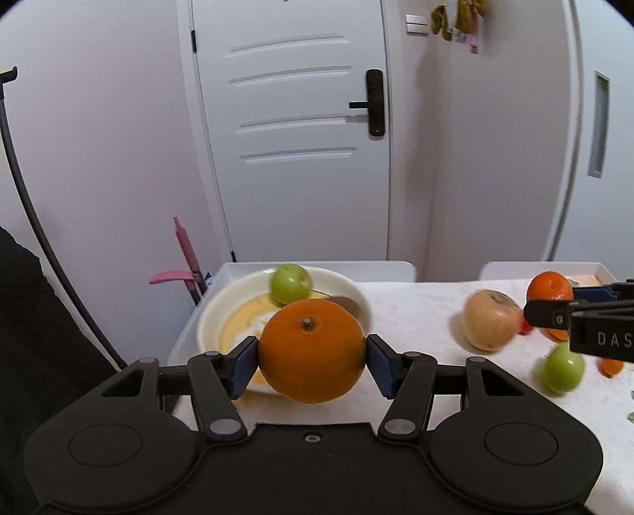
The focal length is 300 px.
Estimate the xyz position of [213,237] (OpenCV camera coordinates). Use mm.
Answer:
(-481, -182, 1356)

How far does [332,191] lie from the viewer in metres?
1.219

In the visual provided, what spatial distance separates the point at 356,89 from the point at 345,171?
1.134ft

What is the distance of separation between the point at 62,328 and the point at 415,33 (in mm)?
1388

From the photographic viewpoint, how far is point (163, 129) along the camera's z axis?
888 millimetres

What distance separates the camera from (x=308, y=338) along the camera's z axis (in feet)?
0.418

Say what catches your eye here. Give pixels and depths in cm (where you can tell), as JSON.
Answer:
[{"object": "big pale apple", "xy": [491, 325], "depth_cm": 26.4}, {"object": "bowl", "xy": [210, 317], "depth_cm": 33.6}, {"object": "green apple", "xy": [562, 368]}, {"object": "big orange", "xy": [312, 350], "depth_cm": 12.5}]

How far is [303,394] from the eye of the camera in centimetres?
13.1

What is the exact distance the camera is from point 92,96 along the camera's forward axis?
51.8 cm

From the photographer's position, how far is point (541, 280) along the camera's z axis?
160mm

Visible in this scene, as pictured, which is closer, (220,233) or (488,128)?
(488,128)

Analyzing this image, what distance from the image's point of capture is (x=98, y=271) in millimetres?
639

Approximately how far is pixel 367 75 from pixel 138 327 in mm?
1186

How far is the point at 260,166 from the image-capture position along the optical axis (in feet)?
3.879

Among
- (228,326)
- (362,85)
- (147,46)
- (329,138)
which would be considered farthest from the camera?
(329,138)

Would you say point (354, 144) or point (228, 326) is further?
point (354, 144)

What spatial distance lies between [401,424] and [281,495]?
0.033 metres

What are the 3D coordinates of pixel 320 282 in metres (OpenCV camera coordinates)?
(0.008, 0.010, 0.394)
